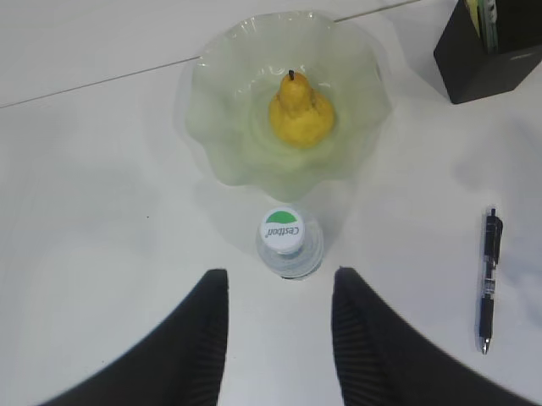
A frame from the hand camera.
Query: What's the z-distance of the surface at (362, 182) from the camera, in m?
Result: Roughly 0.473 metres from the viewpoint.
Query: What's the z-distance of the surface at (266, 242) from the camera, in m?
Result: Roughly 0.290 metres from the viewpoint.
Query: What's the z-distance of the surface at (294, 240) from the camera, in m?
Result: Roughly 0.288 metres from the viewpoint.
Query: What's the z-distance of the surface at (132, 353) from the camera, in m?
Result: Roughly 0.077 metres from the viewpoint.
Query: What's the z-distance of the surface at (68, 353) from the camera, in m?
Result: Roughly 0.462 metres from the viewpoint.
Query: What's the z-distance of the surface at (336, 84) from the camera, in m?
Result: Roughly 0.494 metres from the viewpoint.
